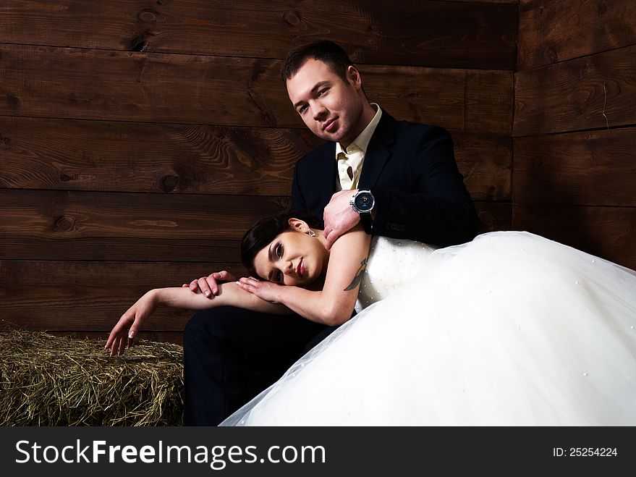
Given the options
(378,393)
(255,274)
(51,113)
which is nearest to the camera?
(378,393)

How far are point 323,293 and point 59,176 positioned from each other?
137 centimetres

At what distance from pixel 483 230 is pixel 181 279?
129 centimetres

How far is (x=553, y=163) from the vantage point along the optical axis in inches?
101

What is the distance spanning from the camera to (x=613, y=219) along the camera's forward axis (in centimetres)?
224

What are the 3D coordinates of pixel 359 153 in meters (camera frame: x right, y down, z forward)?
(0.14, -0.28, 2.18)

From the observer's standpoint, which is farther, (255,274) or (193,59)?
(193,59)

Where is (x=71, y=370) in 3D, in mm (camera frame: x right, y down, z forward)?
(-712, 381, 1913)

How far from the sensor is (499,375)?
119 centimetres

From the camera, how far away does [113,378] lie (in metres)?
1.89

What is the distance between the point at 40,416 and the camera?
1.87 metres

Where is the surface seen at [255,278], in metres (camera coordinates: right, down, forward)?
(-0.19, 0.12, 1.97)

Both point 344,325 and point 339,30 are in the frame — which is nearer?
point 344,325

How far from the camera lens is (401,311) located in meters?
1.40

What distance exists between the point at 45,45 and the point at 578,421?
7.52 feet

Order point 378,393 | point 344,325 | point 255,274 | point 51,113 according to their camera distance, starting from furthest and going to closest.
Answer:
point 51,113
point 255,274
point 344,325
point 378,393

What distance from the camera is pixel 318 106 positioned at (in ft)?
6.69

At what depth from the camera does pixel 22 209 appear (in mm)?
2559

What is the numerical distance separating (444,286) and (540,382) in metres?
0.32

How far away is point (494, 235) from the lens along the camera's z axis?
1.62 meters

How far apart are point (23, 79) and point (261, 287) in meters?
1.38

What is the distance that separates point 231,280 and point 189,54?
1.05m
